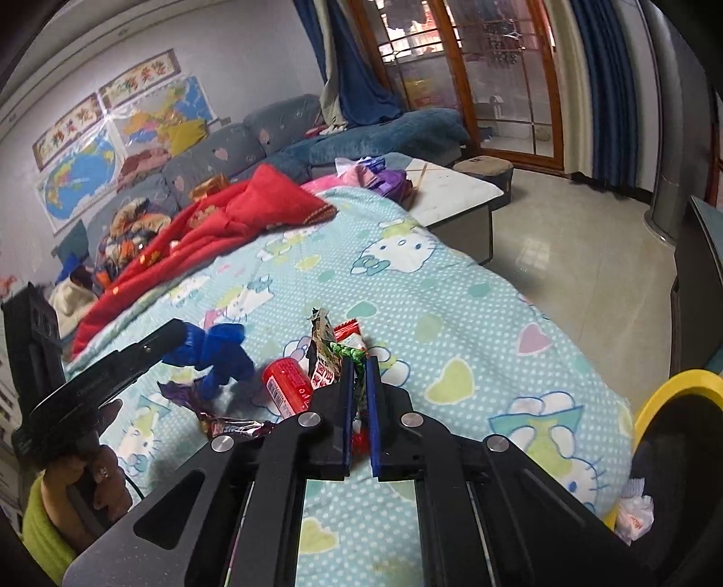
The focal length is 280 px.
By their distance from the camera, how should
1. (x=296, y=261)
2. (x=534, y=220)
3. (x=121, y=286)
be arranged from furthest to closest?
1. (x=534, y=220)
2. (x=121, y=286)
3. (x=296, y=261)

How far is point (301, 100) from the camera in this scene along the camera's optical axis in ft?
7.946

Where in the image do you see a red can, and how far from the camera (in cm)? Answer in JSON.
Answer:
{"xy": [289, 382], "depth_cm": 19.2}

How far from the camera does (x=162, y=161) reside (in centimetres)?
189.1

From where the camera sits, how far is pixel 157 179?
5.946 ft

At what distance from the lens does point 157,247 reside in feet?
1.800

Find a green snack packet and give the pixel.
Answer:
(349, 351)

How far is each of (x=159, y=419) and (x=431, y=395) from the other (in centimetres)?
28.2

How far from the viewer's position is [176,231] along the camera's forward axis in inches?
22.15

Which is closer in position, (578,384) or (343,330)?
(578,384)

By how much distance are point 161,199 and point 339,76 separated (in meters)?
1.864

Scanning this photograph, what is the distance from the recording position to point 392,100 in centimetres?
193.8

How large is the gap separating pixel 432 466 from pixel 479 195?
2.467 ft

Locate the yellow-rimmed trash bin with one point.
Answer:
(668, 384)

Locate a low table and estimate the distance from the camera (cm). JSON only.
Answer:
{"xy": [447, 190], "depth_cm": 72.4}

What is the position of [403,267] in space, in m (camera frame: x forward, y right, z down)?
(0.292, 0.047, -0.031)

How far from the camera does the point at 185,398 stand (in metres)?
0.190

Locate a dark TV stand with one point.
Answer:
(696,289)

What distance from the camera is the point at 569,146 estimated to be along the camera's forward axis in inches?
46.53

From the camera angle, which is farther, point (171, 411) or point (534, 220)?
point (534, 220)

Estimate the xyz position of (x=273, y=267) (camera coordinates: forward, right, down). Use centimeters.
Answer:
(38.4, -12.4, -4.3)

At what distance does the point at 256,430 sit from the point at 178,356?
8.3cm
